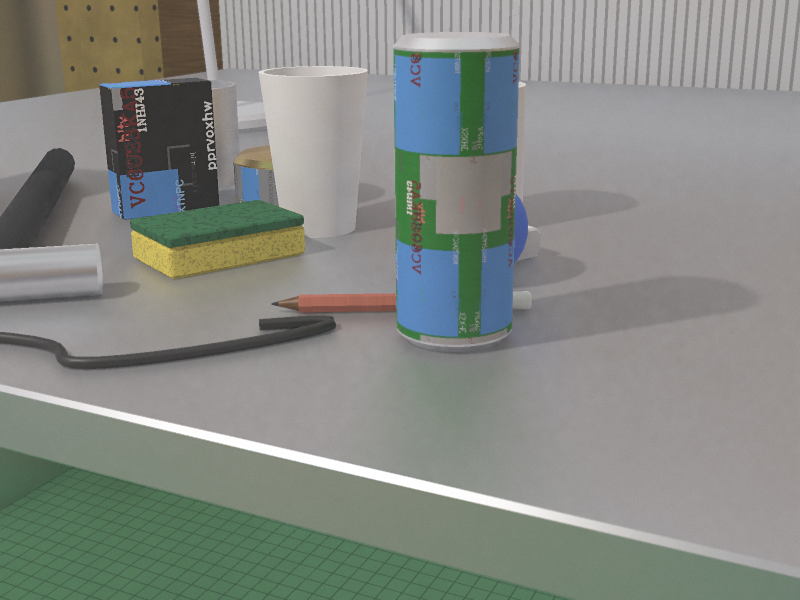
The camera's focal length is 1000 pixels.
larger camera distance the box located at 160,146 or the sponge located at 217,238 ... the box
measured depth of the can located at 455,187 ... 41 cm
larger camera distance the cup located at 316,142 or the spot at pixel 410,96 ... the cup located at 316,142
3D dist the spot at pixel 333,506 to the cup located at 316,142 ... 31 cm
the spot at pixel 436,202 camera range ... 42 cm
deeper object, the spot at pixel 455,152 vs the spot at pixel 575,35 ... the spot at pixel 575,35
